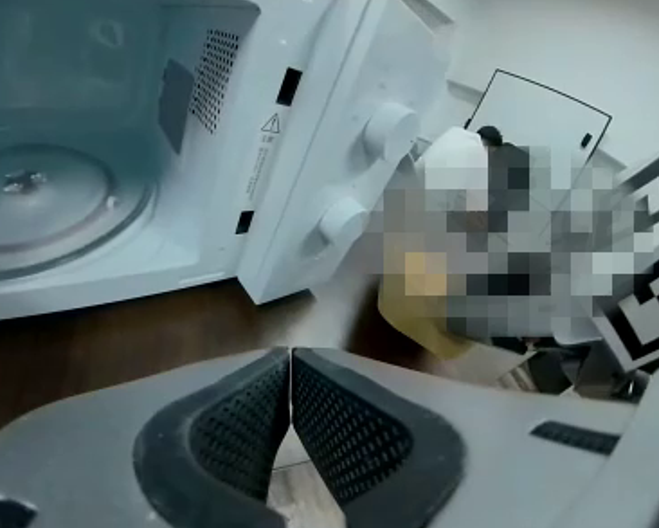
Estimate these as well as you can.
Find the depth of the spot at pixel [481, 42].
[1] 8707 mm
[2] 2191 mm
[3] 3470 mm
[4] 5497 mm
2
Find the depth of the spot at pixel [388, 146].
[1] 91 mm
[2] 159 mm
2
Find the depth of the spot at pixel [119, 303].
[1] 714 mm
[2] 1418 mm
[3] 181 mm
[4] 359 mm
3
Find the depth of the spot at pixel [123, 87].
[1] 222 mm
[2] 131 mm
1
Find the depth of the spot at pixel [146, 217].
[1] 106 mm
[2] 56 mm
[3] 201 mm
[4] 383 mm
3
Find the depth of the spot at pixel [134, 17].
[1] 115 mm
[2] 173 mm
2
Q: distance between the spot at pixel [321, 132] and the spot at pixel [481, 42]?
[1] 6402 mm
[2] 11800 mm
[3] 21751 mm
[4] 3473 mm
4
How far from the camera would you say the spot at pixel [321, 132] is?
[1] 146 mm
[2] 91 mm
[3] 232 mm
1
